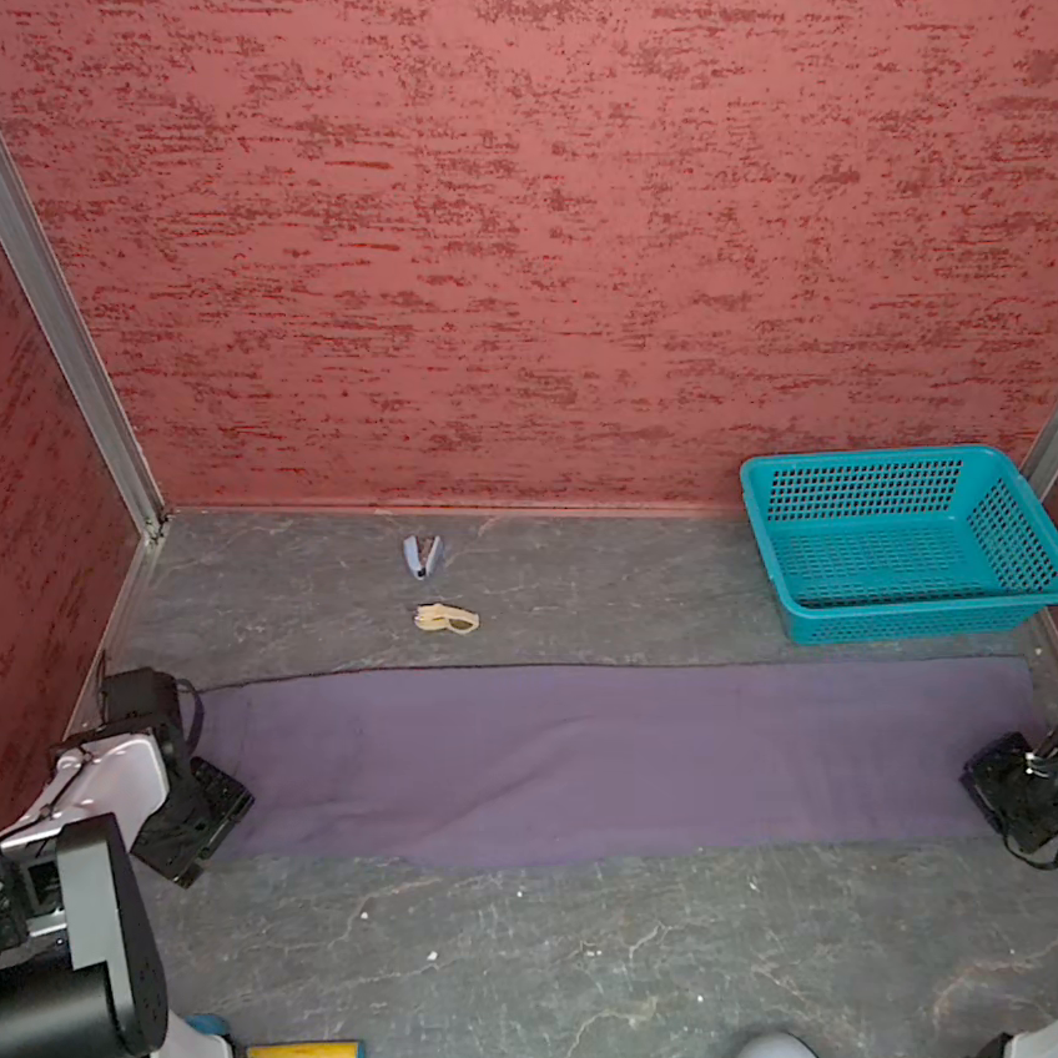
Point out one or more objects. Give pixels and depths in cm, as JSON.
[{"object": "teal plastic basket", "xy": [906, 539], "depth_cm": 121.4}, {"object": "small blue grey clip", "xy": [418, 552], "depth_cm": 117.1}]
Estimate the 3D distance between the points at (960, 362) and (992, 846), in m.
0.560
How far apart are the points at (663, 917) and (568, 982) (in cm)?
11.3
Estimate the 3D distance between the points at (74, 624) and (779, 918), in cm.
87.2
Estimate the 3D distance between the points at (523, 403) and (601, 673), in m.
0.348
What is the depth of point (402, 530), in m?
1.219
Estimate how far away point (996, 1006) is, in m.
0.844
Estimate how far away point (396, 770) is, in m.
0.970
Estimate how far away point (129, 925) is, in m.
0.471
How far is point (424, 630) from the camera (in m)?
1.108
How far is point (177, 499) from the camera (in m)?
1.265
